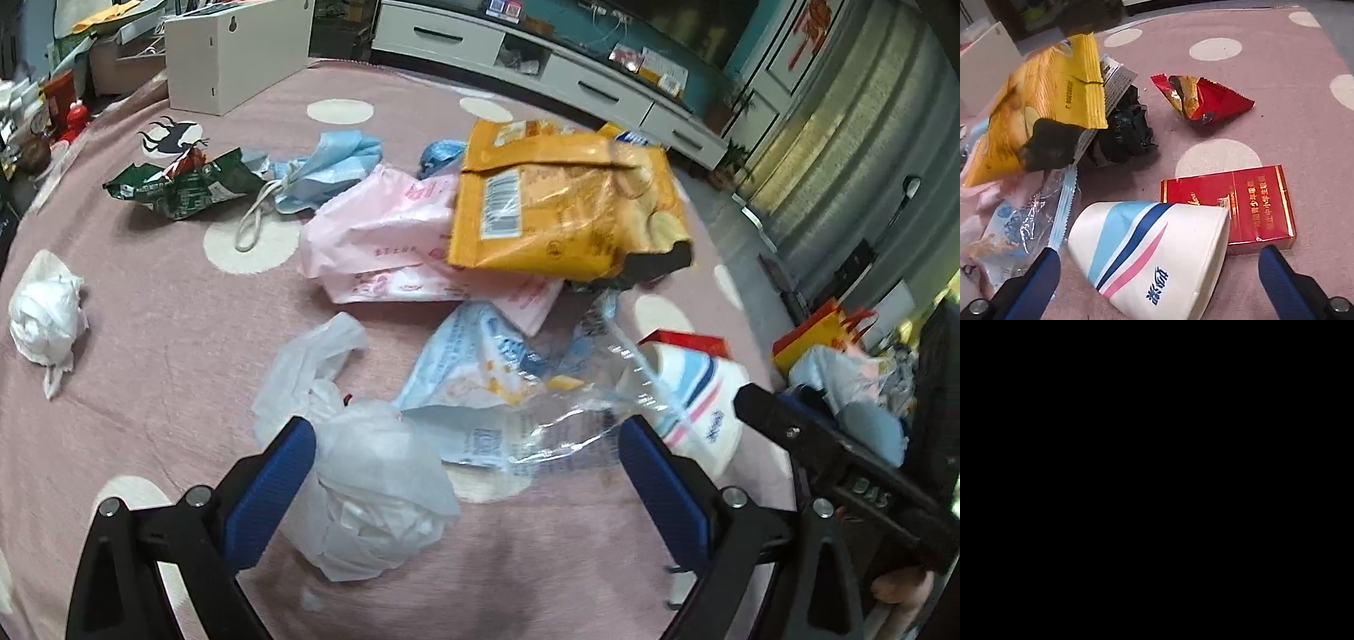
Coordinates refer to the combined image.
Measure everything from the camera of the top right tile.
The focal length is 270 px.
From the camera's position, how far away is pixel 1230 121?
25.3 cm

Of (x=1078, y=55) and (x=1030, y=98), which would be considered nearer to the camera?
(x=1030, y=98)

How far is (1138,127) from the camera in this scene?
0.222 meters

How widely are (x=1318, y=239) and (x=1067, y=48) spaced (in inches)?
8.80

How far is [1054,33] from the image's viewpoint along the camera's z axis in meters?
2.110

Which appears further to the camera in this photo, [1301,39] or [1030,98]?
[1301,39]

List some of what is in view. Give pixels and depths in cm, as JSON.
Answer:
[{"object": "tipped paper cup", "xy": [1151, 264], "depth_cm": 13.9}, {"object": "red carton", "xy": [1235, 205], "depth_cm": 17.2}]

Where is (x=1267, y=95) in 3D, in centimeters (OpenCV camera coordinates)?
(11.4, -6.8, 26.2)

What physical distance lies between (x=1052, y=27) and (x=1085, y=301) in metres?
2.723

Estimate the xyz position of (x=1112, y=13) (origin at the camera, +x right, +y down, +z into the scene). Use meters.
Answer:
(-0.301, -0.987, 1.627)

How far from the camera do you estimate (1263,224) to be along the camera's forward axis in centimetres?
15.8

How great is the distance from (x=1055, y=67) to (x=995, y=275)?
6.44 inches

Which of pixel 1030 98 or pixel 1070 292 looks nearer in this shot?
pixel 1030 98

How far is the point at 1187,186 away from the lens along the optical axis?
0.192 m

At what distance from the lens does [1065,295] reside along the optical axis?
7.14 inches

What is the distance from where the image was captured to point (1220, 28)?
1.261ft

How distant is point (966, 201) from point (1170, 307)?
0.934ft

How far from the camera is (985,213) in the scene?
229 mm
